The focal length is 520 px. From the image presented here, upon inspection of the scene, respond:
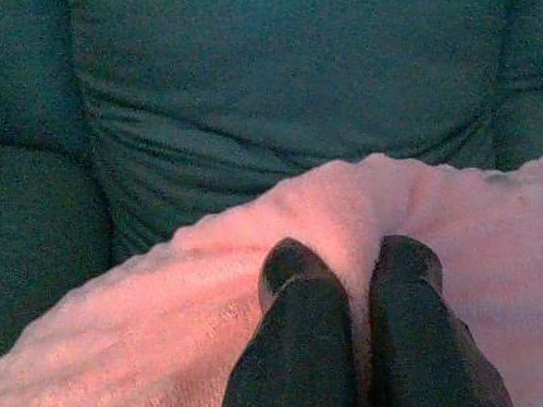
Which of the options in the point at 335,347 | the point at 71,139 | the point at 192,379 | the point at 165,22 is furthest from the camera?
the point at 71,139

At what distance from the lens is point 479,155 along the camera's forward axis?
0.599 meters

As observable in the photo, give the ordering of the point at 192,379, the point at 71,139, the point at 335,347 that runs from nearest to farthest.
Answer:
the point at 335,347 → the point at 192,379 → the point at 71,139

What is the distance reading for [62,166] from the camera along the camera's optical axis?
59.4 centimetres

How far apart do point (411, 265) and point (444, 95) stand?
52.0 centimetres

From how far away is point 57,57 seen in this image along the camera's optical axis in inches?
22.71

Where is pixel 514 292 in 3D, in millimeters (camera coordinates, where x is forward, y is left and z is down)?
(105, -53, 20)

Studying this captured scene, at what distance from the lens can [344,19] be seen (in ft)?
1.663

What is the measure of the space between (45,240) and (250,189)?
20.6 cm

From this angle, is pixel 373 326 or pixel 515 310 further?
pixel 515 310

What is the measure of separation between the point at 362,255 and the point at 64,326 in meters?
0.101

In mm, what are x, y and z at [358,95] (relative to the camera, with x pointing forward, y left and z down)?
(533, -92, -113)

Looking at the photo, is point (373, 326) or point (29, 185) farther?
point (29, 185)

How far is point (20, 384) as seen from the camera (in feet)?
0.446

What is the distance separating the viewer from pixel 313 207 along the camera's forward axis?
0.111 metres

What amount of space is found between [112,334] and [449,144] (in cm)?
52.6

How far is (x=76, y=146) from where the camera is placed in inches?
23.98

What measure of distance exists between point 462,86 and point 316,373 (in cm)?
56.7

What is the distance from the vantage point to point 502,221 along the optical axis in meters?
0.124

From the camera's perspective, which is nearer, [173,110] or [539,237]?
[539,237]

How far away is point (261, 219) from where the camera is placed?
0.407 ft

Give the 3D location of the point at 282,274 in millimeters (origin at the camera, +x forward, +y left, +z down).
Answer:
(85, -2, 12)

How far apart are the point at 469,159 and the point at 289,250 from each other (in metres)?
0.557
